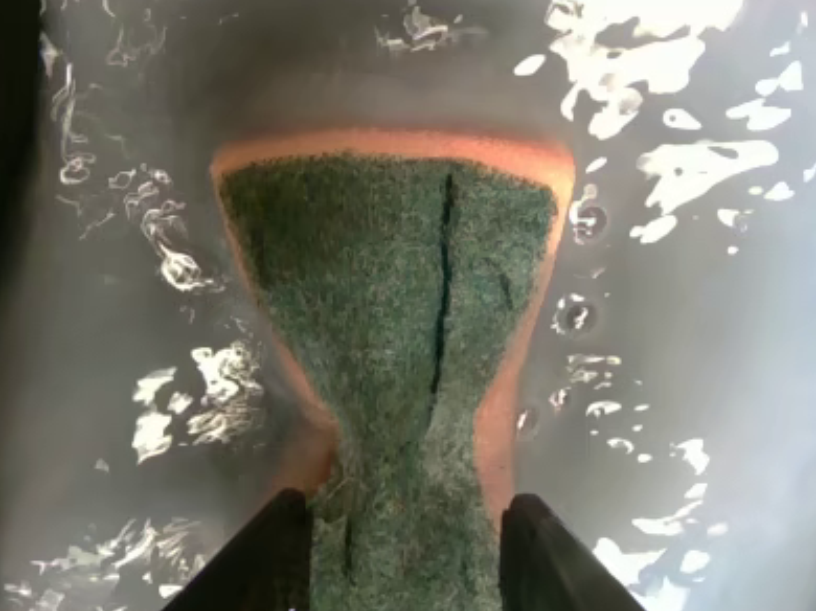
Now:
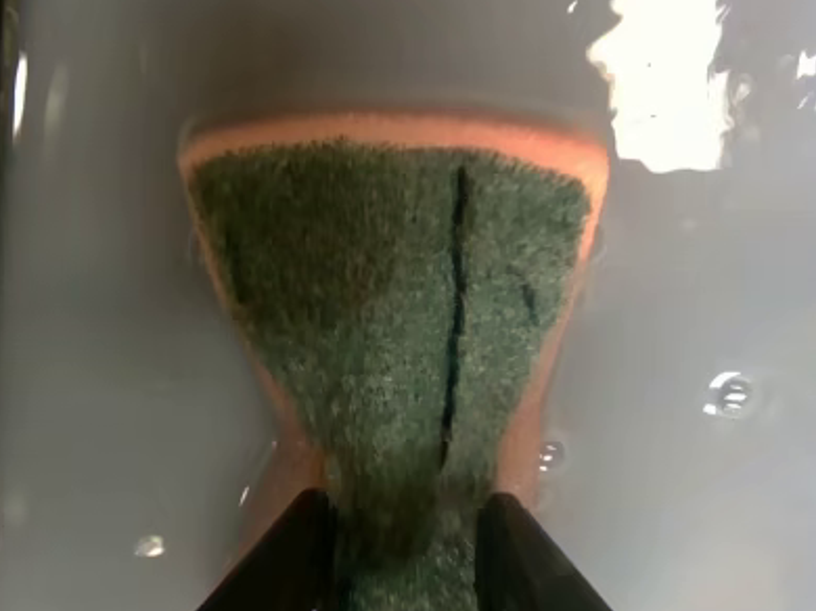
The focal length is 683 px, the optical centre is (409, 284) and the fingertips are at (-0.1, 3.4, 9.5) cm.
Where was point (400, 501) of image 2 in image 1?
[398, 454]
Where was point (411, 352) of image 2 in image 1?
[407, 330]
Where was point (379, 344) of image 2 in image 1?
[381, 322]
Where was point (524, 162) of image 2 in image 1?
[501, 171]
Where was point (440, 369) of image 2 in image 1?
[430, 344]
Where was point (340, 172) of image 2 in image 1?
[347, 180]
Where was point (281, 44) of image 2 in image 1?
[298, 59]
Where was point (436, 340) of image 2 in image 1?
[428, 319]
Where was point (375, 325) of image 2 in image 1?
[377, 307]
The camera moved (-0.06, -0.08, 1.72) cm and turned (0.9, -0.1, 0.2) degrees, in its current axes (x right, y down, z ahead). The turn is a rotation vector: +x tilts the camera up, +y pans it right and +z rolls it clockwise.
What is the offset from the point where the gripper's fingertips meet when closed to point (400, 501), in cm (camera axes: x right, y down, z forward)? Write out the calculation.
Match in image 1: (398, 454)
Lens distortion: small
With the camera's turn undone = (398, 454) rotated by (-0.9, 0.1, -0.2) degrees = (400, 465)
Disparity in y = 465 - 501 = -36 px
Pixels from centre = 465 - 284 = 181 px
Depth = (focal length · move down - pixels from centre · move ahead) / disparity = (683 · (-0.08) - 181 · 1.72) / (-36) = (-54.64 - 311.32) / (-36) = -365.96 / (-36) = 10.2 cm
Right of the camera = (x - centre x) · depth / focal length = (400 - 409) · 10.2 / 683 = -0.1 cm
Down from the camera = (y - centre y) · depth / focal length = (501 - 284) · 10.2 / 683 = 3.2 cm
From the fingertips = (right, down, depth) - fingertips = (-0.1, 3.2, 10.2) - (-0.1, 3.4, 9.5) = (0.0, -0.2, 0.7) cm
Would the fingertips close on that exact spot? maybe
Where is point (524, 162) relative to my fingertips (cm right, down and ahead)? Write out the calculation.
Match in image 1: (501, 171)
Lens distortion: small
With the camera's turn undone = (501, 171) rotated by (-0.9, 0.1, -0.2) degrees = (502, 182)
Disparity in x = 502 - 524 = -22 px
Pixels from centre = 502 - 409 = 93 px
Depth = (focal length · move right - pixels from centre · move ahead) / disparity = (683 · (-0.06) - 93 · 1.72) / (-22) = (-40.98 - 159.96) / (-22) = -200.94 / (-22) = 9.1 cm
Right of the camera = (x - centre x) · depth / focal length = (524 - 409) · 9.1 / 683 = 1.5 cm
Down from the camera = (y - centre y) · depth / focal length = (162 - 284) · 9.1 / 683 = -1.6 cm
From the fingertips = (right, down, depth) - fingertips = (1.5, -1.6, 9.1) - (-0.1, 3.4, 9.5) = (1.6, -5.0, -0.4) cm
Would the fingertips close on that exact spot? no
